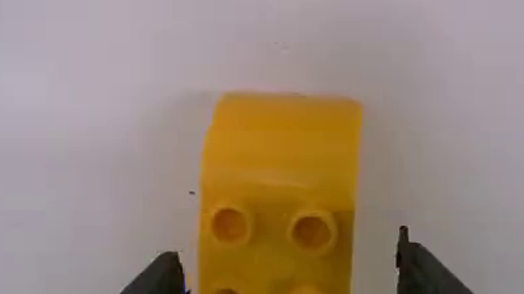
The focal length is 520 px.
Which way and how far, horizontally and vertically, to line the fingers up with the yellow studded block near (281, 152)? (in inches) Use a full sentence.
You point straight at the yellow studded block near (281, 152) after moving 0.1 inches left and 0.7 inches up.

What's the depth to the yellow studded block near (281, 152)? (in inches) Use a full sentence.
From where the picture was taken, the yellow studded block near (281, 152) is about 3.9 inches away.

